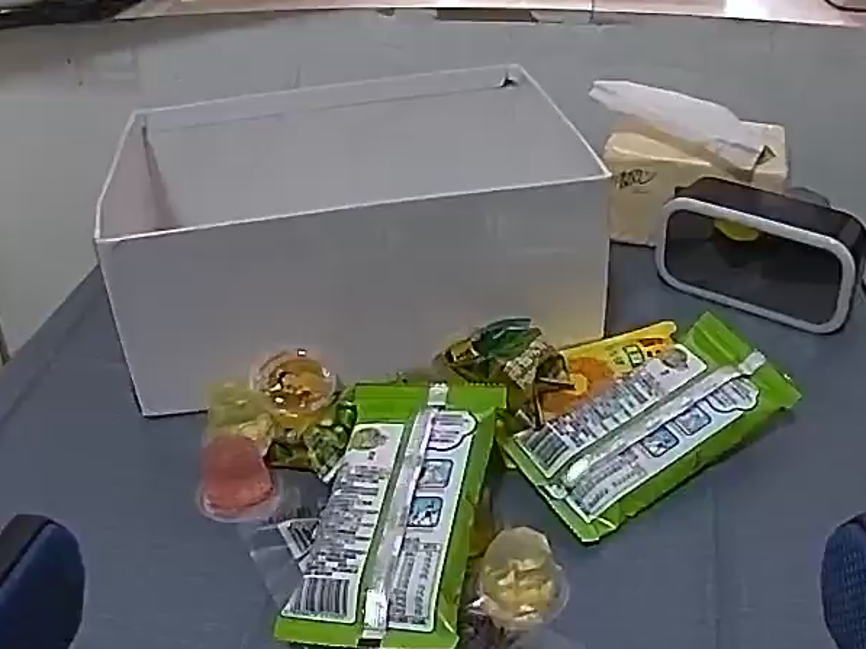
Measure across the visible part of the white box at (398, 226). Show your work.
True size ≈ 27.9 cm
Opposite edges: (102, 269), (605, 197)
Size in pixels = √((605 − 102)² + (269 − 197)²) = 508 px
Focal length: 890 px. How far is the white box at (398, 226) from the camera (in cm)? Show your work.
Distance from the camera = focal length × true size ÷ size in pixels = 890 × 27.9 ÷ 508 = 48.9 cm
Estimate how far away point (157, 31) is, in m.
0.841
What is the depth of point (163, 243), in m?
0.456
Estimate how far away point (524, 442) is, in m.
0.456
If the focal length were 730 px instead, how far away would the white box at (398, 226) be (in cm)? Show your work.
Distance from the camera = focal length × true size ÷ size in pixels = 730 × 27.9 ÷ 508 = 40.1 cm
